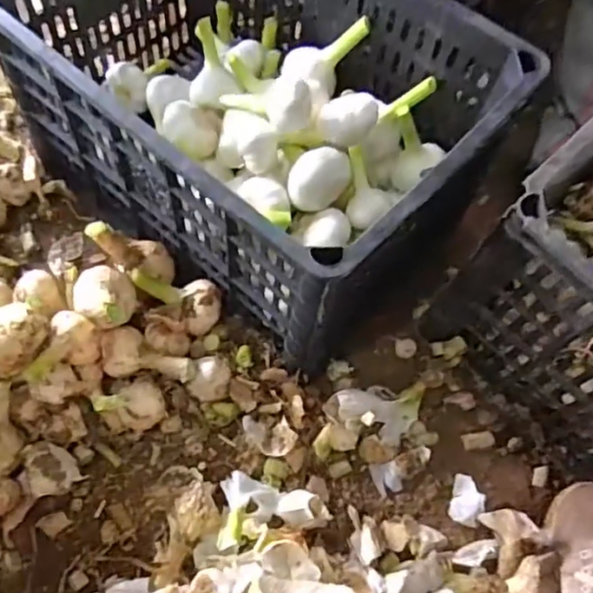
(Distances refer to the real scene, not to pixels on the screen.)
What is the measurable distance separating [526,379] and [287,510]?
264mm

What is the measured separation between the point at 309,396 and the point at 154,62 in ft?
1.52

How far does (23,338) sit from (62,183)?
10.28 inches

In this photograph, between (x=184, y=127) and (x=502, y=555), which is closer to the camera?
(x=502, y=555)

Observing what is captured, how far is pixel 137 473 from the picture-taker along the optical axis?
1.922 ft

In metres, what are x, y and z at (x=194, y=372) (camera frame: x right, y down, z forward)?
(-0.103, 0.078, 0.590)

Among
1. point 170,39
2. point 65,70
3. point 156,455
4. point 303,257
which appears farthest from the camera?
point 170,39

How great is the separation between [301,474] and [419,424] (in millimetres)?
137

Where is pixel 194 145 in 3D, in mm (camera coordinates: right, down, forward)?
(-110, -153, 649)

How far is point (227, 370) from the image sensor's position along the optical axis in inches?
23.82

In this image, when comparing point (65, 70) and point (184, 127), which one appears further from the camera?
point (184, 127)

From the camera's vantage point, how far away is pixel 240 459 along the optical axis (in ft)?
1.96

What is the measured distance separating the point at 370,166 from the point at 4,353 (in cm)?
40.0

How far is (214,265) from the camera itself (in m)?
0.59

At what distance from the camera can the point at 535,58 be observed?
554 mm

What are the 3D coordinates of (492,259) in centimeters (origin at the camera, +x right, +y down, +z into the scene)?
(16.1, -2.7, 53.7)

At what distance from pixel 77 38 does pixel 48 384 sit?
0.38 m

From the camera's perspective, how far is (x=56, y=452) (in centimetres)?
54.7

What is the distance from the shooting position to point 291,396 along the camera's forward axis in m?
0.61

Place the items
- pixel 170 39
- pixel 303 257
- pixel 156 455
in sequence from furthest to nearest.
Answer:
pixel 170 39
pixel 156 455
pixel 303 257

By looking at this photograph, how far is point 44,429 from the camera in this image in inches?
22.19

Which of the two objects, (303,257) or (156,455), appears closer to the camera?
(303,257)

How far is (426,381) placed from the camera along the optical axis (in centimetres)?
64.9
